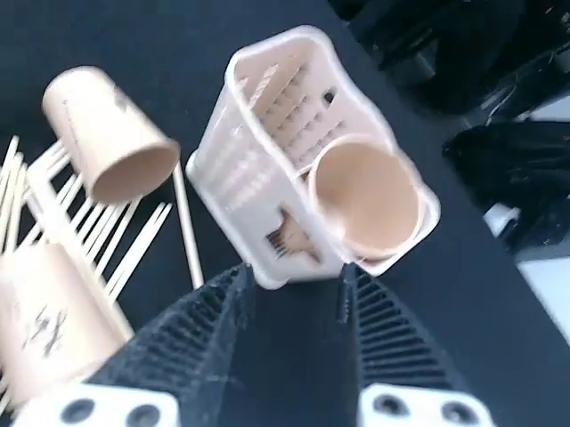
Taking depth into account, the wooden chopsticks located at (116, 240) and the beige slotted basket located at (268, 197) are 6 in apart.
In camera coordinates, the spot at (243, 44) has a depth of 16 in.
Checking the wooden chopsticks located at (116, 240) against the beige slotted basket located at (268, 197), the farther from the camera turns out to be the wooden chopsticks.
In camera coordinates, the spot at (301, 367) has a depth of 14 in.
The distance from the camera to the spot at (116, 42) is 14 in.
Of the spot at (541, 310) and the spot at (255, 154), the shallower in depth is the spot at (255, 154).
